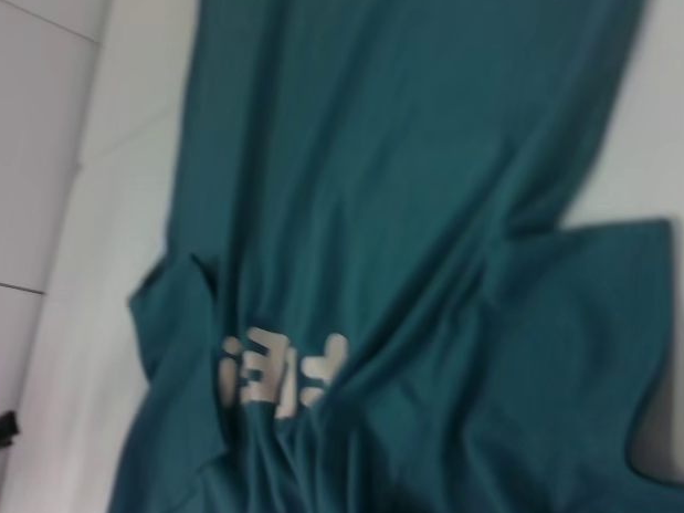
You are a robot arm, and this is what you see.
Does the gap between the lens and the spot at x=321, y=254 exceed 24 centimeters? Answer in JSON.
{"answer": true}
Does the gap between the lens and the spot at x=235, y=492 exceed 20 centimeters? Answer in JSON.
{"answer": true}
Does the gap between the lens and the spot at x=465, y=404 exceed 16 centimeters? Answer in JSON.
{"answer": true}
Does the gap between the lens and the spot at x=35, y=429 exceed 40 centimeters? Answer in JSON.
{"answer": true}
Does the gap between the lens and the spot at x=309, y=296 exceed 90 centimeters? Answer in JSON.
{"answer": false}
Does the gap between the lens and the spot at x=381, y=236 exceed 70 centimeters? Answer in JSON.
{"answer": false}
